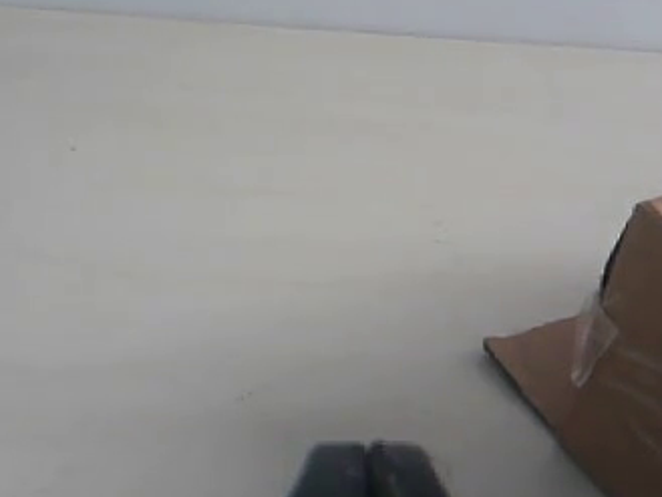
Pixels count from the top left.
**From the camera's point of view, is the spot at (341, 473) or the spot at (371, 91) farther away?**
the spot at (371, 91)

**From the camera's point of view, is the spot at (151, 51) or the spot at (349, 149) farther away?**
the spot at (151, 51)

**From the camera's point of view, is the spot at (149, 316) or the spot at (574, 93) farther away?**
the spot at (574, 93)

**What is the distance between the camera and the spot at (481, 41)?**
67.2 cm

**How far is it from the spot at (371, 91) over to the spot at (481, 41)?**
11.6 cm

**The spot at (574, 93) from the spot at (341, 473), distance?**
54.4 cm

